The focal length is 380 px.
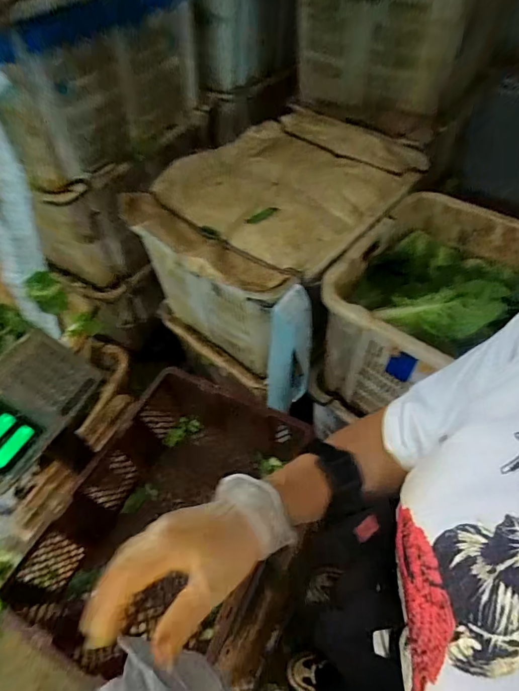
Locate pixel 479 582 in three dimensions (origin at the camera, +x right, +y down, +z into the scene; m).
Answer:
(0.118, 0.127, 0.204)

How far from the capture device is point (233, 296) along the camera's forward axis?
0.750 meters

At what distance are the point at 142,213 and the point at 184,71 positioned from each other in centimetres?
50.5

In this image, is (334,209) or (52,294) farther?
(52,294)

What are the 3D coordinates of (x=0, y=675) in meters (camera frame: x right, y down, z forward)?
(-0.700, 0.894, 1.032)

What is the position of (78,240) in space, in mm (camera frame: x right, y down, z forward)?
(-521, -302, 1101)

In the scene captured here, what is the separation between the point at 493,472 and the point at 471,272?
2.660 feet

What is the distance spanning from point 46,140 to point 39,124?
0.127ft

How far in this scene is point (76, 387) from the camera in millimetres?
656

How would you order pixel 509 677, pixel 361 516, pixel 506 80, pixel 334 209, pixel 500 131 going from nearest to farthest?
pixel 509 677 < pixel 361 516 < pixel 334 209 < pixel 506 80 < pixel 500 131

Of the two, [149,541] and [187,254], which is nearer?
[149,541]

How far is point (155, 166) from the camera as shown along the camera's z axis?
125.4 centimetres

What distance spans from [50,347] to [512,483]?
2.224 feet

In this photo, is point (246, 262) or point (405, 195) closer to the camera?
point (246, 262)

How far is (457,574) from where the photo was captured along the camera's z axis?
0.708ft

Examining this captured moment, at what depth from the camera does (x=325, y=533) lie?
0.324m

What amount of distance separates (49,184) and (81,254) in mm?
265

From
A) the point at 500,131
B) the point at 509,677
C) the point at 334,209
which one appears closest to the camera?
the point at 509,677

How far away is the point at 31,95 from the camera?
0.791m

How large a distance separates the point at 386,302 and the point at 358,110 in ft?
1.776

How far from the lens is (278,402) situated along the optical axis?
102.5 centimetres

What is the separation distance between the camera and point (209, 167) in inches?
39.39

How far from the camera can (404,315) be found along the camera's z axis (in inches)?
29.98
